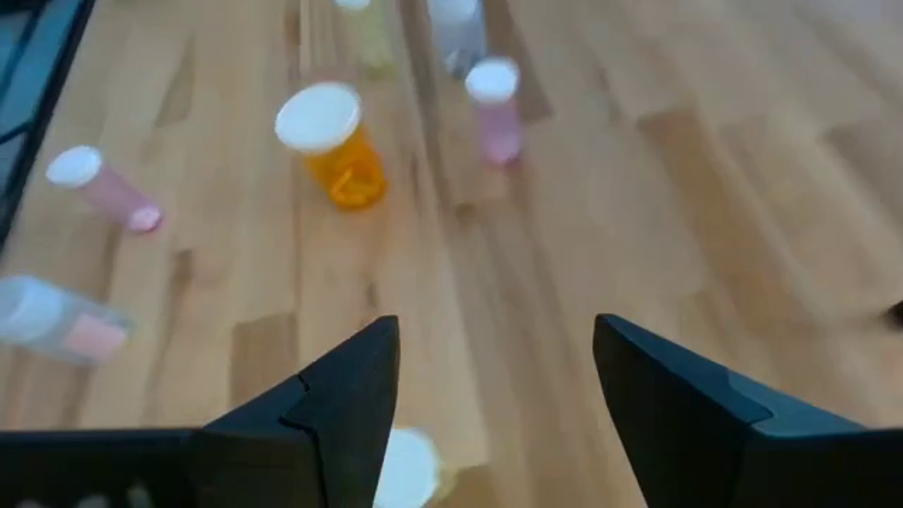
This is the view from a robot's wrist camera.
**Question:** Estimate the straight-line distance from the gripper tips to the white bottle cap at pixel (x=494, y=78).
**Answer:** 17.2 cm.

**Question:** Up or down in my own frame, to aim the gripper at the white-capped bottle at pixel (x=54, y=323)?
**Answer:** Down.

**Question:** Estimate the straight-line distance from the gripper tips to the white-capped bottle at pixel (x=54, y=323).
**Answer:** 24.9 cm.

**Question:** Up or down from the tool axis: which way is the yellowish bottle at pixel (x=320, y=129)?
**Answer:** Up.

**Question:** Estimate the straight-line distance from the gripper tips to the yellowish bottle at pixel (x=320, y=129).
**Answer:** 17.4 cm.

